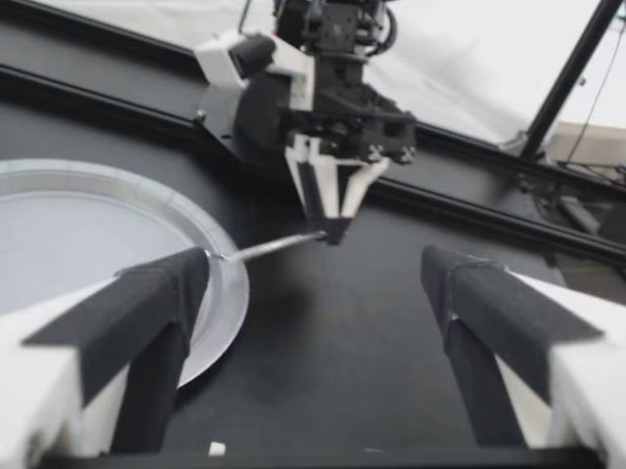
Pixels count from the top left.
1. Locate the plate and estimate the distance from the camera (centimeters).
(221, 282), 48.6cm
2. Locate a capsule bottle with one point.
There isn't a capsule bottle in this view.
